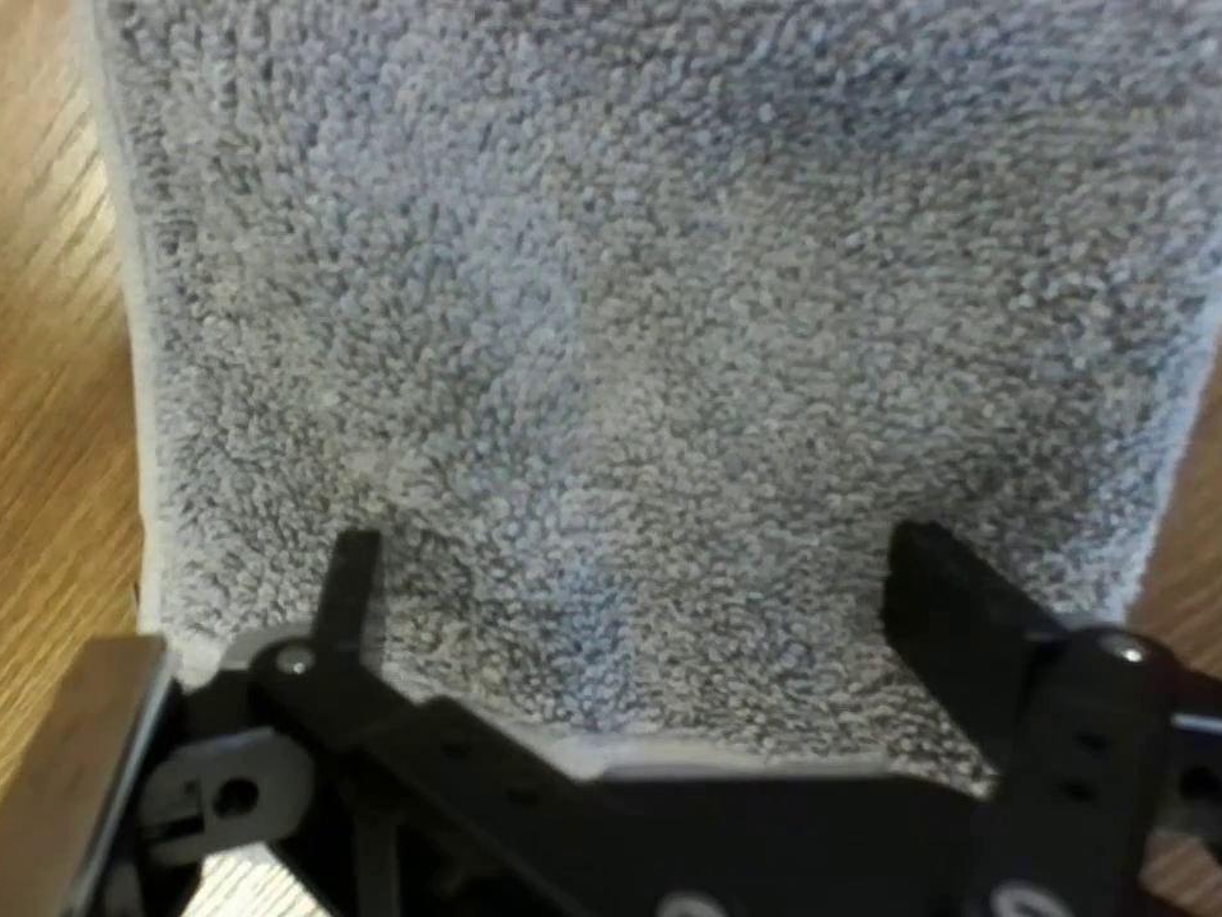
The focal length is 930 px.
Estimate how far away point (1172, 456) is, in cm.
16.1
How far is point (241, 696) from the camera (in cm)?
11.6
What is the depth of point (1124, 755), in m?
0.090
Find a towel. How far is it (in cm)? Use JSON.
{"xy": [653, 291], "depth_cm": 16.3}
